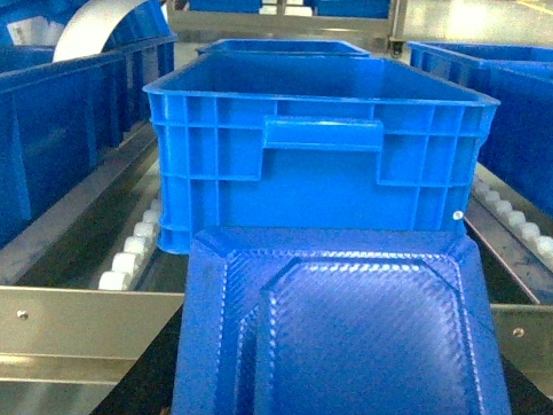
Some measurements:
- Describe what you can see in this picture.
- A large plastic bin sits on a metal track lined with small white rollers, with more bins on either side and behind it. In front, close to the camera, is a shiny, rounded object that looks blue and partly see-through. Metal rails run across the lower part of the view.
- Guess how far the surface at 156,341 is from the lens. No need to be exact.
- 0.07 metres from the camera.
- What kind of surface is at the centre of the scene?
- A metal roller track or conveyor
- Camera distance of the container seen at 320,149? No need to be exact.
- Roughly 0.40 metres.
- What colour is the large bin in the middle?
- Bright blue
- Measure how far the container seen at 320,149 and the surface at 178,256 are from each other. No need to be exact.
- Around 0.23 metres.
- How far back from the lens is the surface at 308,372? No need to be exact.
- The surface at 308,372 sits about 0.06 metres away.
